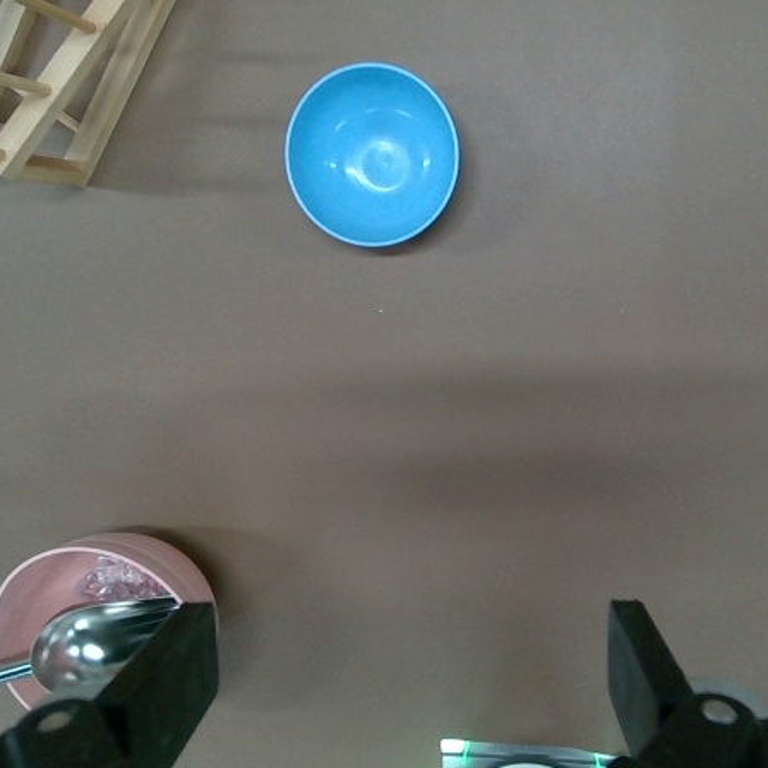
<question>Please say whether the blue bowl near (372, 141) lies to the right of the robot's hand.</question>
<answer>No.</answer>
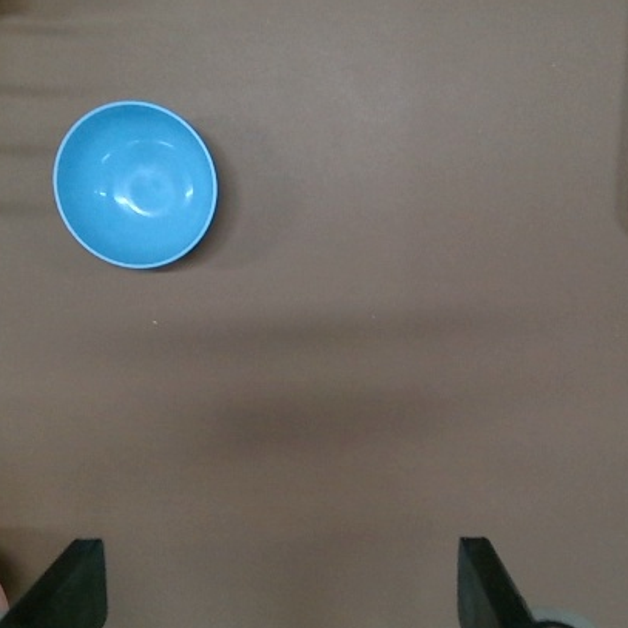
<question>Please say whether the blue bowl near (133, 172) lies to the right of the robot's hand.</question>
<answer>No.</answer>
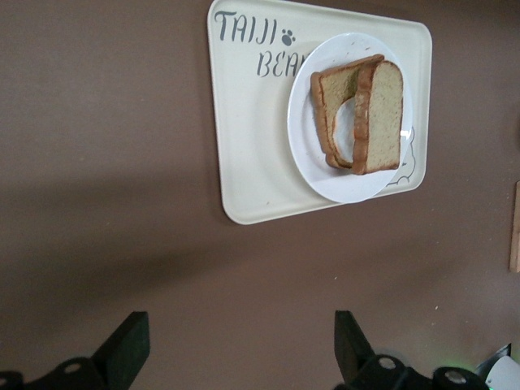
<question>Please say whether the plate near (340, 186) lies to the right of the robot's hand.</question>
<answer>Yes.</answer>
